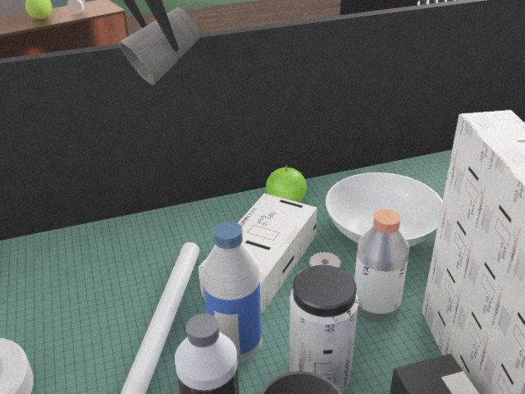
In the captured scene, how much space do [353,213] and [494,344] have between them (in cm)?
37.8

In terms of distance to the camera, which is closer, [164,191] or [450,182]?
[450,182]

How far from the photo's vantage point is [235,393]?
57.9 centimetres

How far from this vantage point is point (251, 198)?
95.1 centimetres

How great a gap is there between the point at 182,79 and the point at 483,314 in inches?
23.76

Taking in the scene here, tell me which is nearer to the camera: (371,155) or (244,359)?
(244,359)

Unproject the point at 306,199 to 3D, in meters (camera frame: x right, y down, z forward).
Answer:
(0.071, 0.003, 0.946)

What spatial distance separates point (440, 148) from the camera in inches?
47.85

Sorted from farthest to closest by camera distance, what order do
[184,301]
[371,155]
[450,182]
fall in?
1. [371,155]
2. [184,301]
3. [450,182]

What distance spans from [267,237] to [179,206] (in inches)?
8.44

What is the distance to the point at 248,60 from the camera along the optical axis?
970 millimetres

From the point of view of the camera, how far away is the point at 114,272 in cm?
80.8

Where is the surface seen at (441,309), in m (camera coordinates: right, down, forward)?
(0.206, 0.130, 0.667)

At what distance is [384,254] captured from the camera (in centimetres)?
66.6

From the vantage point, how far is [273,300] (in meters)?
0.756

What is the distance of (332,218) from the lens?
82.2cm

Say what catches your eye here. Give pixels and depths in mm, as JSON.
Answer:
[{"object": "bottle", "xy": [234, 290], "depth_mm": 608}]

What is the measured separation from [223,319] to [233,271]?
0.065 m
